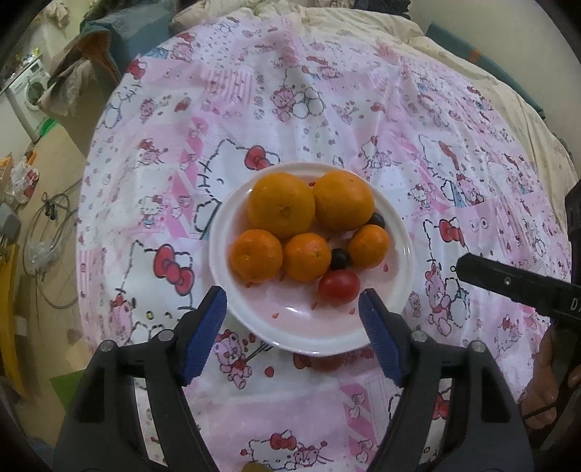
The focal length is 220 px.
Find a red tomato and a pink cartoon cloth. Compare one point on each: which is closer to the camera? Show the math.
Red tomato: at (340, 287), depth ≈ 18.6 cm
Pink cartoon cloth: at (232, 99), depth ≈ 29.0 cm
Depths: 18.6 < 29.0
Closer to the camera: red tomato
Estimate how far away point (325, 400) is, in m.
0.155
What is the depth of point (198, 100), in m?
0.264
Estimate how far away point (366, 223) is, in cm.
22.2
